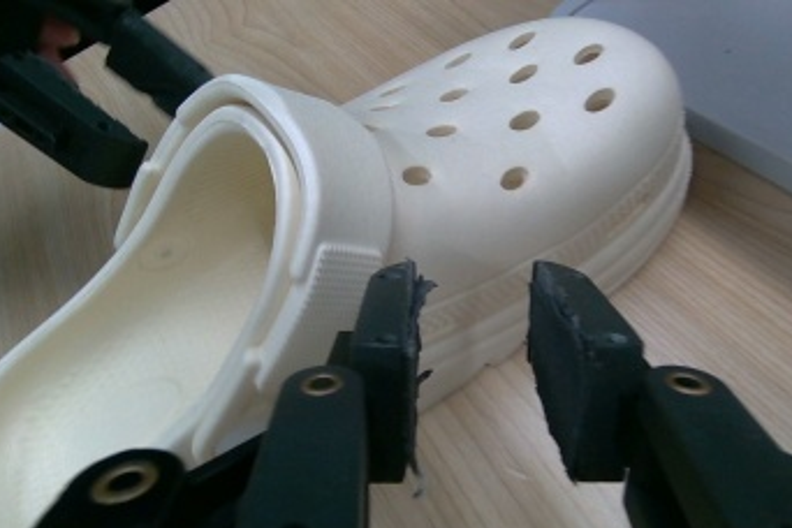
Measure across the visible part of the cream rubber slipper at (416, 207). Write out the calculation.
Physical span: about 21.4 cm
Edge pixels: (13, 351), (681, 114)
Span in pixels = sqrt((681 - 13)^2 + (351 - 114)^2) = 709 px
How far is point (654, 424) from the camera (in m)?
0.066
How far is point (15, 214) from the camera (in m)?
0.286
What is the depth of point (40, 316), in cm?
23.8
